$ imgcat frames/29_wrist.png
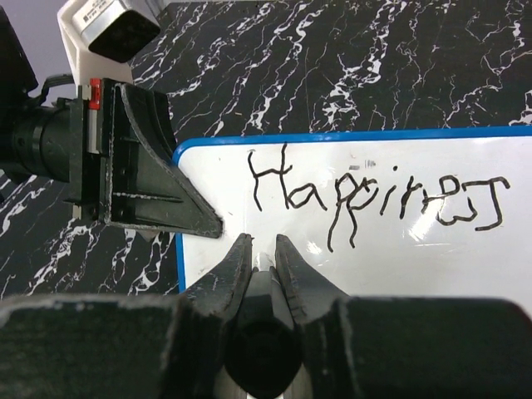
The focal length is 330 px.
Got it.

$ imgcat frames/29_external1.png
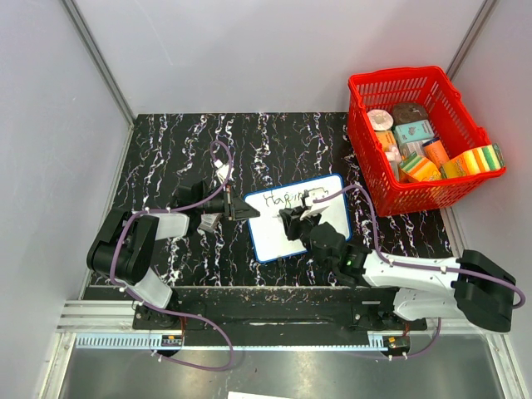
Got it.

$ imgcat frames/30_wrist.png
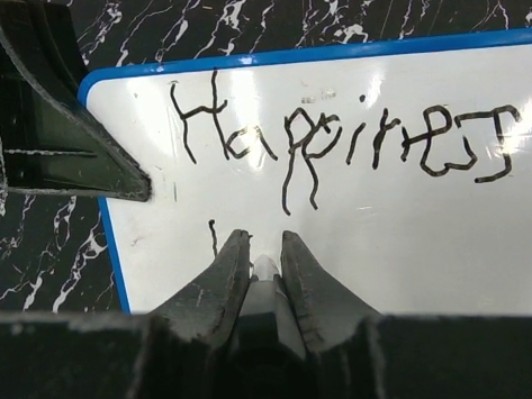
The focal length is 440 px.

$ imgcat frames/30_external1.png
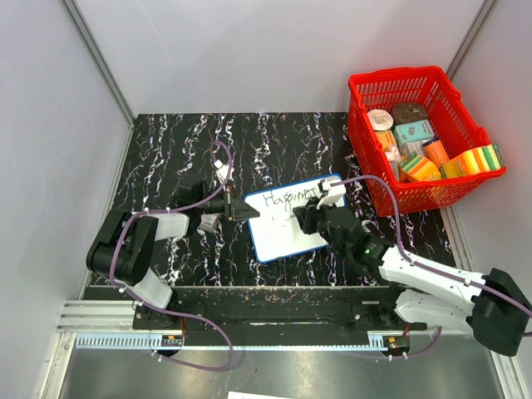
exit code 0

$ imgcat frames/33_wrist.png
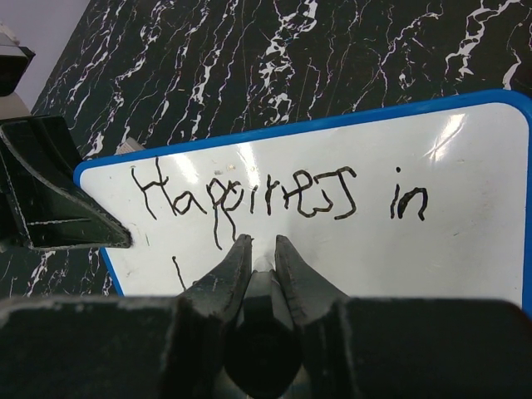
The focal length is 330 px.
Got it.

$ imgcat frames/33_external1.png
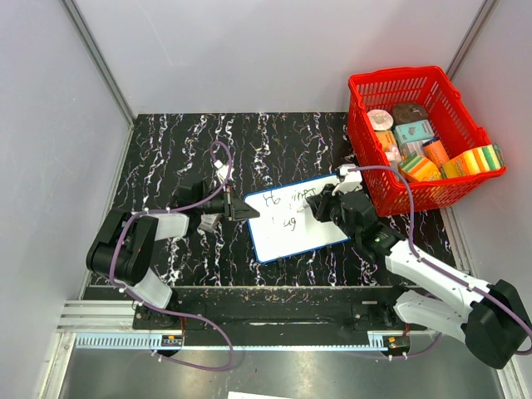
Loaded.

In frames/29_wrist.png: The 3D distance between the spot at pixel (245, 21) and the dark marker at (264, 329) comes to 67.1 cm.
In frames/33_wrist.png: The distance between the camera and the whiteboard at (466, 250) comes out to 17.4 cm.
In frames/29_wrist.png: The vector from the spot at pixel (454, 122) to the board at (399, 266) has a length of 25.9 cm.
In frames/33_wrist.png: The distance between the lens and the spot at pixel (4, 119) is 24.4 cm.
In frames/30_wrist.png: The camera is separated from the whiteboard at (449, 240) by 19.1 cm.
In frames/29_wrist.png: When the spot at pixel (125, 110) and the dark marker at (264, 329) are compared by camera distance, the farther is the spot at pixel (125, 110).
